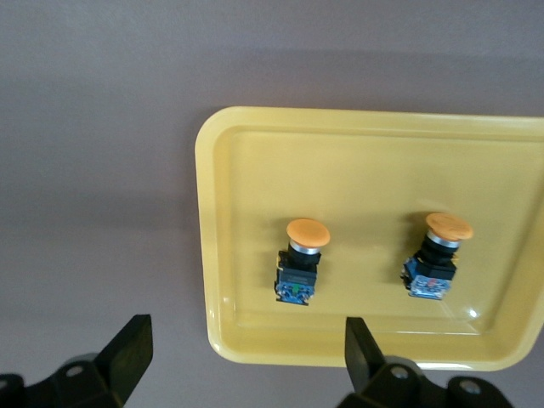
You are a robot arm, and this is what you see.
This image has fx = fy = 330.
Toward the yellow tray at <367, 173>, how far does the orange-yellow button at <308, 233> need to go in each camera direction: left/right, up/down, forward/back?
right by 5 cm, up by 5 cm, forward by 0 cm

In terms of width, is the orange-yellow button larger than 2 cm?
yes

